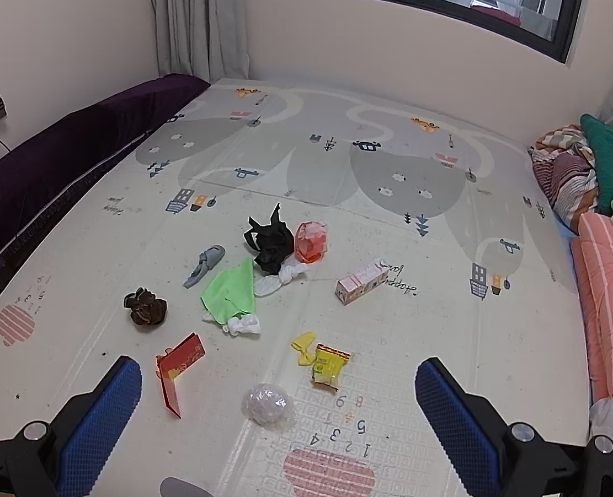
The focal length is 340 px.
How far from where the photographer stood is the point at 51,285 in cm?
66.9

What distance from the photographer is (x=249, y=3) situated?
1.26 meters

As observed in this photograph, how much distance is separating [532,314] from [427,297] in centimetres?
30.4

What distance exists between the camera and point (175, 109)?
1261mm

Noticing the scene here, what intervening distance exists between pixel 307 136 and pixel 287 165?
19.9cm

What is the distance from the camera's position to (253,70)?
59.95 inches

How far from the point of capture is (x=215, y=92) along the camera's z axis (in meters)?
1.40

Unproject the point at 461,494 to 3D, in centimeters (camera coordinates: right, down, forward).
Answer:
(29.3, 43.4, 44.7)

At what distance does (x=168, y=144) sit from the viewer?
1.09 m

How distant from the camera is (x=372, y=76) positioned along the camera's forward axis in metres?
1.38

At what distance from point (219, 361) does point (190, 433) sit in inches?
5.95

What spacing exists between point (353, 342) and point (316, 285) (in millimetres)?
150

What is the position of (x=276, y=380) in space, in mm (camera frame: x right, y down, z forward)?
(-53, 239, 584)

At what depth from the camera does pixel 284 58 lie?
4.716 ft

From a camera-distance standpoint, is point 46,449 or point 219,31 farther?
point 219,31

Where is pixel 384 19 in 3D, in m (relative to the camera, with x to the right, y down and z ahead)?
(0.348, -0.971, 1.180)

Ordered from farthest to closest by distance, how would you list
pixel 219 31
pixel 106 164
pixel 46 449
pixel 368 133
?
1. pixel 219 31
2. pixel 368 133
3. pixel 106 164
4. pixel 46 449

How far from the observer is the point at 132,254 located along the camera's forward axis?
749mm

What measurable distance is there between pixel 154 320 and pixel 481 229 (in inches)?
34.26

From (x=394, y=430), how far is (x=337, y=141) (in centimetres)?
90.9

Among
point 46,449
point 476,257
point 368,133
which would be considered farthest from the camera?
point 368,133

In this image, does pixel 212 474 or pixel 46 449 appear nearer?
pixel 46 449

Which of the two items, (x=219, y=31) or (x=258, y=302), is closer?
(x=258, y=302)
